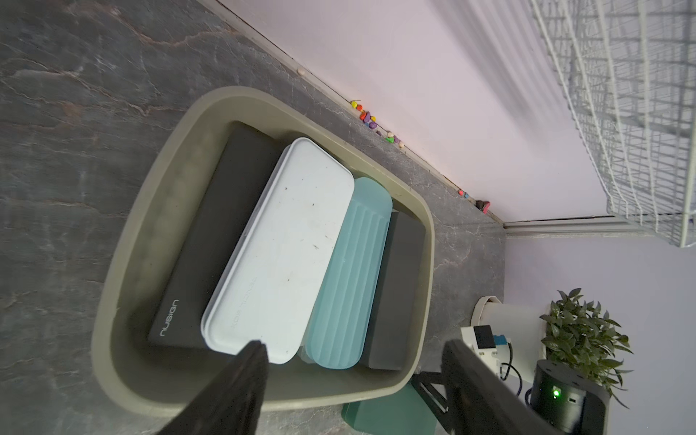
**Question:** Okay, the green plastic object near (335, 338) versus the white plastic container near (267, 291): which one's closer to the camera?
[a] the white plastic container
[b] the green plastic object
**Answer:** [a]

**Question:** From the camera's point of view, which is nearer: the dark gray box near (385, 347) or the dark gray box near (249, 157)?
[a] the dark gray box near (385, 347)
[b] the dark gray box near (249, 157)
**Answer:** [b]

